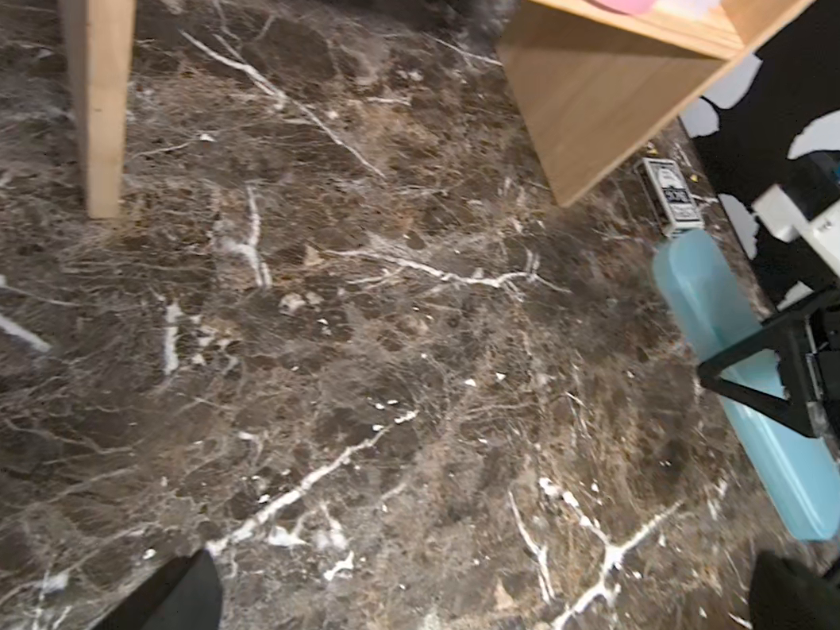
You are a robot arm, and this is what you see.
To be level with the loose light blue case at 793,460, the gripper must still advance 0.197 metres.
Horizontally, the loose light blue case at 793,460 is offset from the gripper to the right.
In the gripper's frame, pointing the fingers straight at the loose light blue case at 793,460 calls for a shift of 0.194 metres right and 0.165 metres down.
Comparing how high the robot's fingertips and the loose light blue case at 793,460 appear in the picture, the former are lower.
